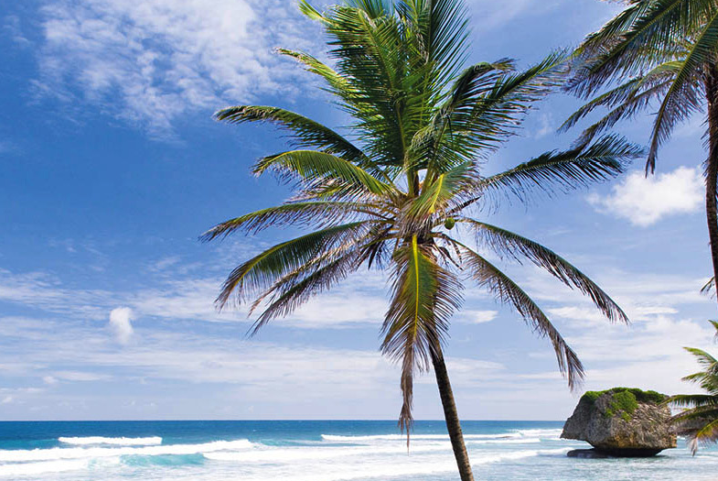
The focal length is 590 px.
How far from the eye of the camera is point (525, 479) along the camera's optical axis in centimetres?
2798

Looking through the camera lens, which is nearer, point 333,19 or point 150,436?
point 333,19

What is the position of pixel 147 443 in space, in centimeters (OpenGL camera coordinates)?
(-2128, -2068, -6011)

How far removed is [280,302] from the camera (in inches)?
308

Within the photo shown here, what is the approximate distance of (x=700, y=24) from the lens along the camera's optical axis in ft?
21.8

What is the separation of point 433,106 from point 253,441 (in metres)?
63.0

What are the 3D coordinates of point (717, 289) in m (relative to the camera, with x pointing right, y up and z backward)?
(5.14, -0.70, -8.09)

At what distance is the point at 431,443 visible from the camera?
58.9 meters

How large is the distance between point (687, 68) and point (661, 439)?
133ft

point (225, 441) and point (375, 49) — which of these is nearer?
point (375, 49)

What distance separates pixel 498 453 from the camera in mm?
44125

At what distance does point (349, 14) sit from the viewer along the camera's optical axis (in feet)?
21.1

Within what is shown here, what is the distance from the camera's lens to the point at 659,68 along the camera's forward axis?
837cm

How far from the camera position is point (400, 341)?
5.46 meters

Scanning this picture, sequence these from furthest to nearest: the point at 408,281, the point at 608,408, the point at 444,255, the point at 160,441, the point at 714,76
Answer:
the point at 160,441 > the point at 608,408 > the point at 714,76 > the point at 444,255 > the point at 408,281

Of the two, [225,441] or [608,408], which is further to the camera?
[225,441]

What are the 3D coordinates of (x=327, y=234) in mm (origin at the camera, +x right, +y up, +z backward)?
(-340, 61, -6869)

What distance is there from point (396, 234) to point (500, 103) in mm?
1823

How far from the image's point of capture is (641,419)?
38665 millimetres

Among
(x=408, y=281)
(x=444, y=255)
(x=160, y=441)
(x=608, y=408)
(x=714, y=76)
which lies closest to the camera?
(x=408, y=281)

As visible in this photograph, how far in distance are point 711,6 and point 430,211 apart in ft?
13.2

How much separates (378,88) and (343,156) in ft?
3.00

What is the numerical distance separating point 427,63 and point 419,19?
0.51m
